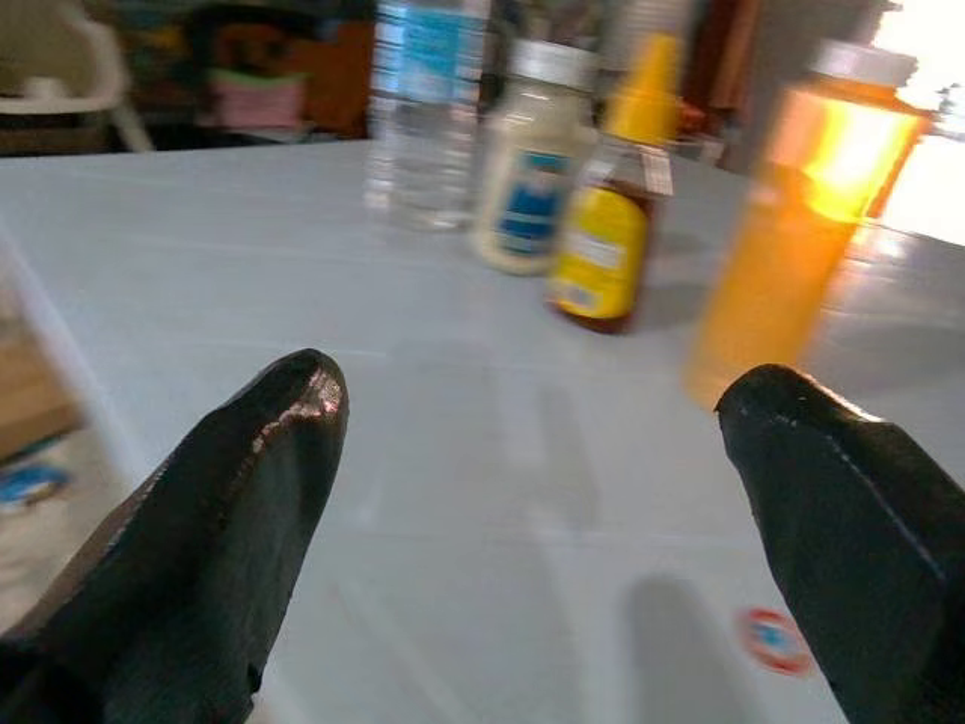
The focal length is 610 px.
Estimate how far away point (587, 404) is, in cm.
29.8
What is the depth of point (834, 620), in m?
0.074
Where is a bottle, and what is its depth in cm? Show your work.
Pixel: (540, 134)
Edge pixels: (492, 265), (570, 48)
Size in the image = sqrt((570 - 492)^2 + (265 - 48)^2) = 231 px
Physical size: about 14.2 cm
Depth = focal length * physical size / size in the image = 610 * 14.2 / 231 = 37.5 cm
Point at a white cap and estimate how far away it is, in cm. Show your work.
Pixel: (540, 61)
Edge pixels: (512, 54), (593, 72)
Size in the image = sqrt((593 - 512)^2 + (72 - 54)^2) = 83 px
Physical size: about 5.1 cm
Depth = focal length * physical size / size in the image = 610 * 5.1 / 83 = 37.5 cm
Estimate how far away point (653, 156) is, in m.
0.328
